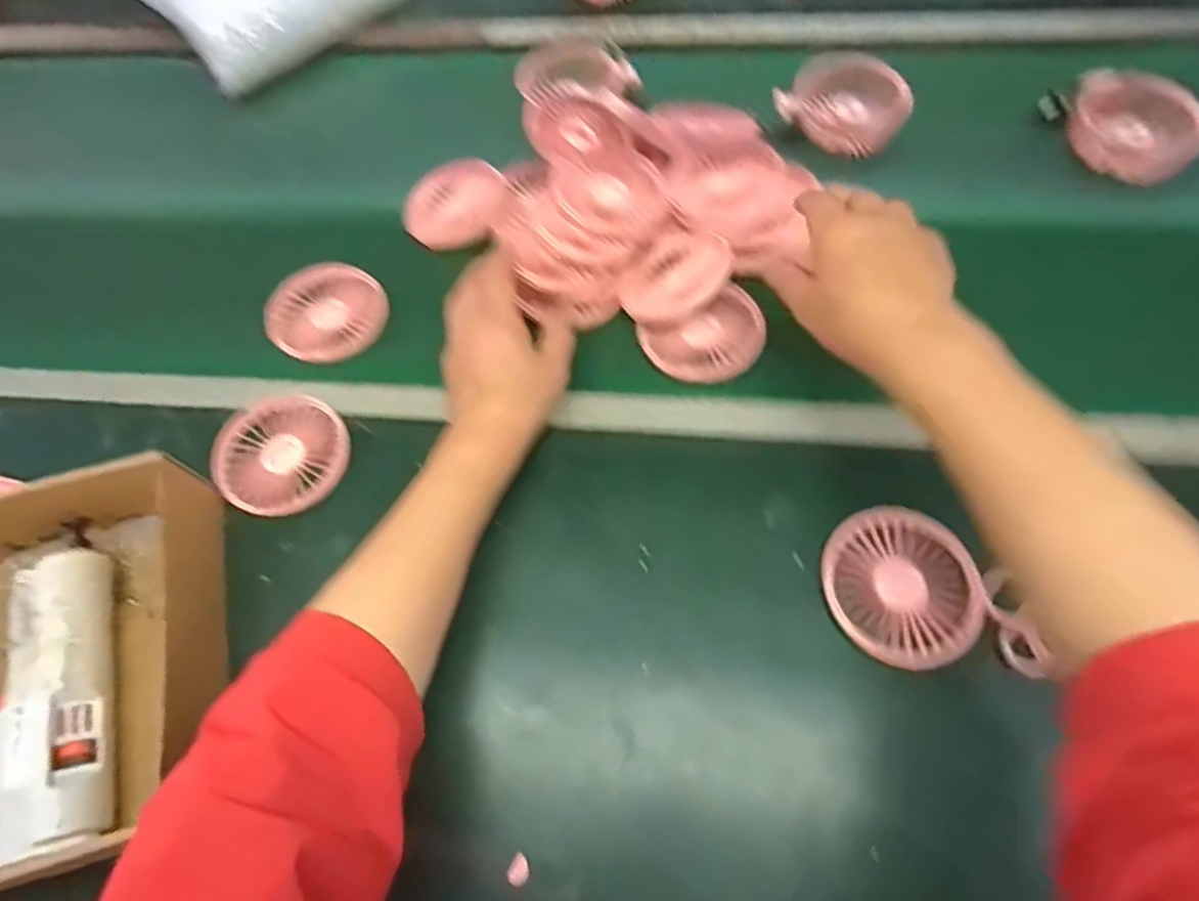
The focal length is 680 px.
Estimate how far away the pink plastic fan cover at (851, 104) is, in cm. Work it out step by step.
Edges: (802, 65), (892, 139)
Real size ≈ 10.3 cm
Size in pixels = √((892 - 802)² + (139 - 65)²) = 117 px
Distance from the camera = focal length · real size / size in pixels = 680 · 10.3 / 117 = 59.9 cm
